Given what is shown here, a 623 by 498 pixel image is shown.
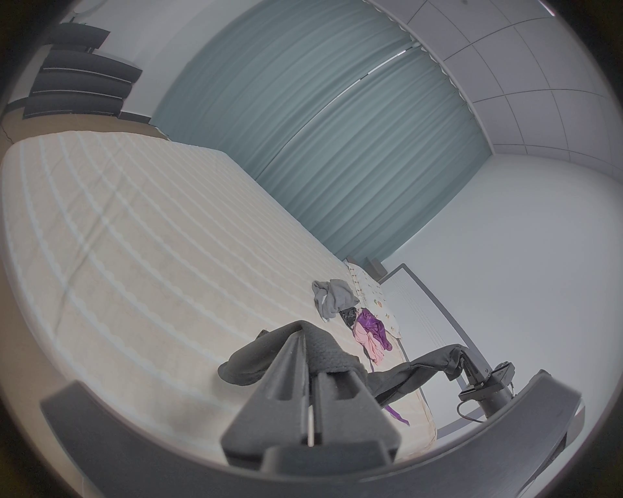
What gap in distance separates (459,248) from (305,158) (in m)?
1.666

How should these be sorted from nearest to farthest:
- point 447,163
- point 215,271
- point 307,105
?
point 215,271 < point 307,105 < point 447,163

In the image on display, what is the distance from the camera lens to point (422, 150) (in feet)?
4.689

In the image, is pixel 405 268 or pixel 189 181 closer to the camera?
pixel 189 181

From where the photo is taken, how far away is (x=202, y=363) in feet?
0.734

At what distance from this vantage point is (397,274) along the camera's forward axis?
5.272ft

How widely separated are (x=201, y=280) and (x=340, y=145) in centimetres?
162.9

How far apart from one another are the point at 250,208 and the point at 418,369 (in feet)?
2.955

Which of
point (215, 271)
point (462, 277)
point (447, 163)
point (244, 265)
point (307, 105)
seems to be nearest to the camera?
point (215, 271)

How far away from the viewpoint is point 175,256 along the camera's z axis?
0.321 meters

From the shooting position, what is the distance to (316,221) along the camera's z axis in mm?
1766

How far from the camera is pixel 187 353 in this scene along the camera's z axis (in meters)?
0.215

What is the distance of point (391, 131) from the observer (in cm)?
137.2

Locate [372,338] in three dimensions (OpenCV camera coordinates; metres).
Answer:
(0.284, 0.419, 0.701)

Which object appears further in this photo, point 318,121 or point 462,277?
point 318,121

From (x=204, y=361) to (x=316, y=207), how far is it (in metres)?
1.619

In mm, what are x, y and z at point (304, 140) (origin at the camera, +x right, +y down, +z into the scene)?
(-63, -1031, 1431)

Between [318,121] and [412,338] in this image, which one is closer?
[412,338]

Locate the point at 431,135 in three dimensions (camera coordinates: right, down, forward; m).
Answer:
(1.302, -1.227, 1.352)

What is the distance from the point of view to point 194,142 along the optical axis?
137.6 cm

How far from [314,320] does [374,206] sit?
1.482 metres

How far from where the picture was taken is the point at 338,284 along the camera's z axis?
0.733 metres

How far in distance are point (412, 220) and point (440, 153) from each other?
0.843 meters
